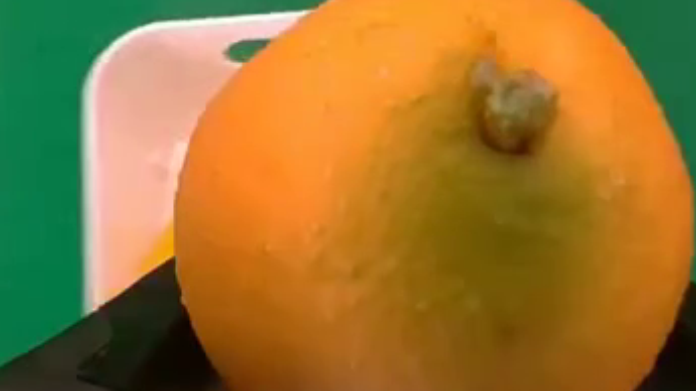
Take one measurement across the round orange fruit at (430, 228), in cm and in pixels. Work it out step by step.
Real size ≈ 5.5 cm
Endpoints: (201, 343), (663, 112)
Size in pixels = √((663 − 201)² + (343 − 112)²) = 517 px
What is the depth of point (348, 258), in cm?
6.0
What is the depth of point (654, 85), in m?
0.286
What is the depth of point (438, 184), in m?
0.060
